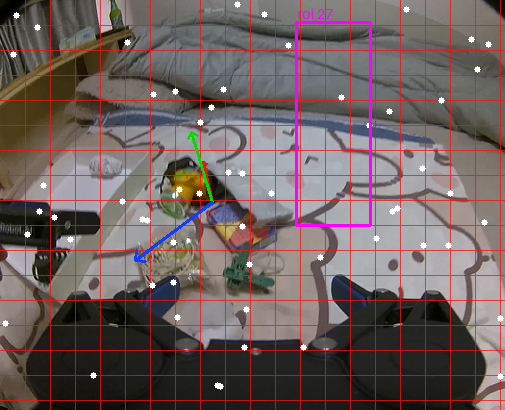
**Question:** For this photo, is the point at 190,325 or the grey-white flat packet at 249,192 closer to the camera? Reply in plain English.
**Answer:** the point at 190,325

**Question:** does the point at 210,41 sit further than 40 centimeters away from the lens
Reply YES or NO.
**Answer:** YES

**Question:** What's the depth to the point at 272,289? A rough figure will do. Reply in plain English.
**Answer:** Estimated at 25 centimeters.

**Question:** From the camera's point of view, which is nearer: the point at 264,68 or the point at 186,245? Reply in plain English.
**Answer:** It looks like the point at 186,245 is nearer.

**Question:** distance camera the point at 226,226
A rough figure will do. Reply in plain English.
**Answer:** The camera is 30 centimeters from the point at 226,226.

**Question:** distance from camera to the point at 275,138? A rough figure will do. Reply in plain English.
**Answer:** Roughly 44 centimeters.

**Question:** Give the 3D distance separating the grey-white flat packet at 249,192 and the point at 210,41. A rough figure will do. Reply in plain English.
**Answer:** Close to 63 centimeters.

